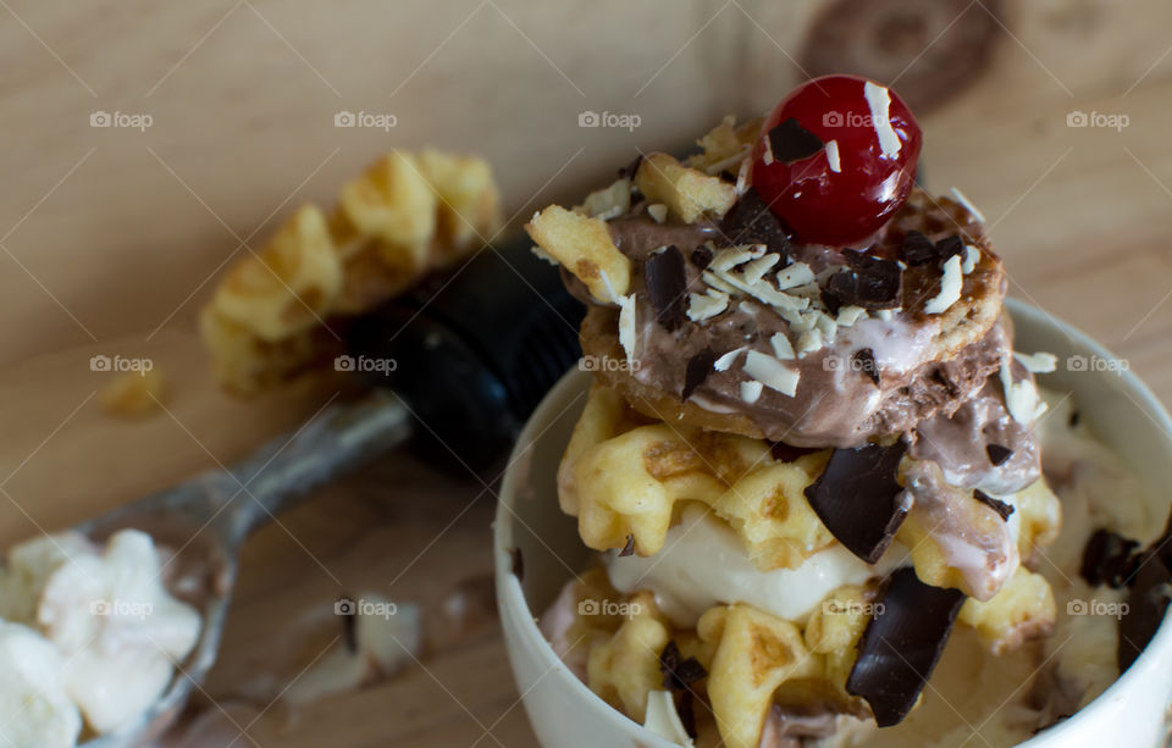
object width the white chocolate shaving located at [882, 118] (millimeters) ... 3
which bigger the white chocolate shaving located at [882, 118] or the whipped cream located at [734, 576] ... whipped cream
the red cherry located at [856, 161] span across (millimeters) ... 21
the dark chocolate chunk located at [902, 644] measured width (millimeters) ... 11
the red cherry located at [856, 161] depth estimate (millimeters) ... 205
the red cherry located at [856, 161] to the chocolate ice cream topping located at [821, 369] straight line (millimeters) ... 28
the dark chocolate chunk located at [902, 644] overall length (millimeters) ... 19
